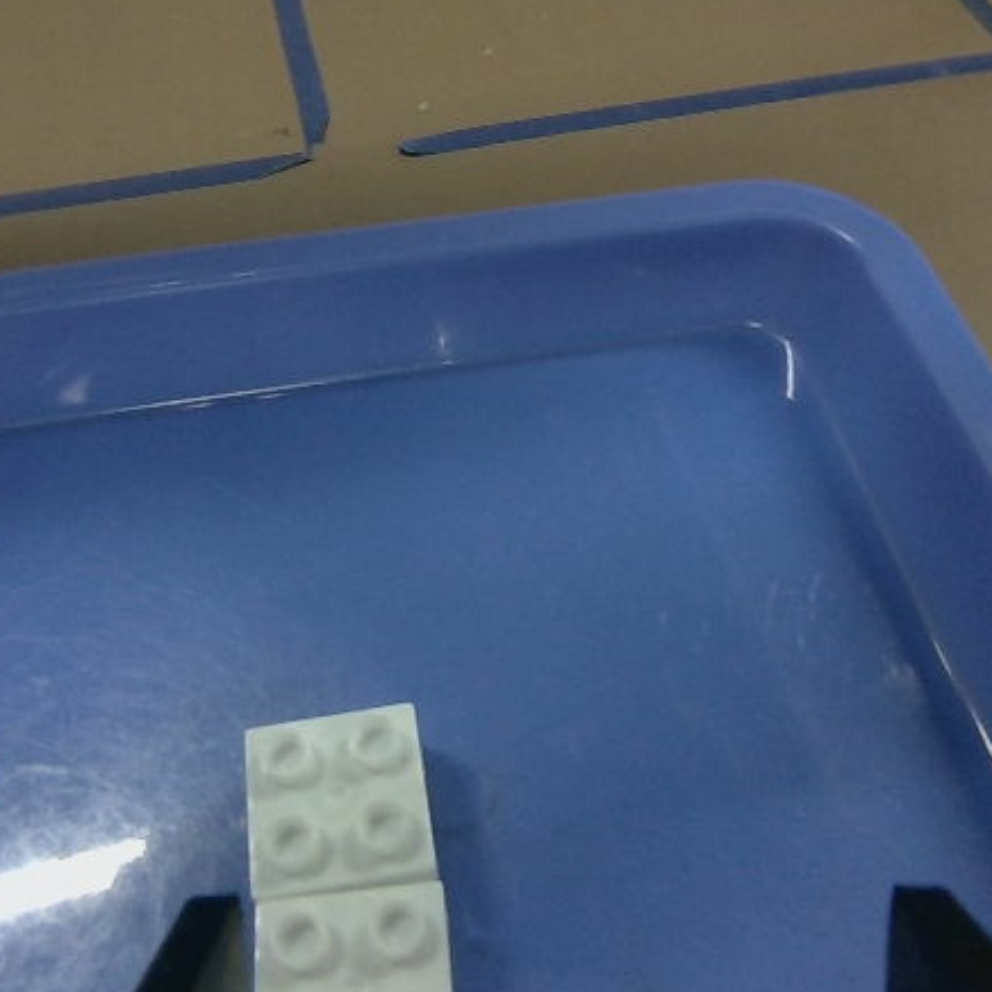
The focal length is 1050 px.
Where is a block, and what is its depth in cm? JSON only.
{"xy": [337, 820], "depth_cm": 18.7}
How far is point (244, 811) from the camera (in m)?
0.21
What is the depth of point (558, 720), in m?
0.22
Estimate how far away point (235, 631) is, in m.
0.23
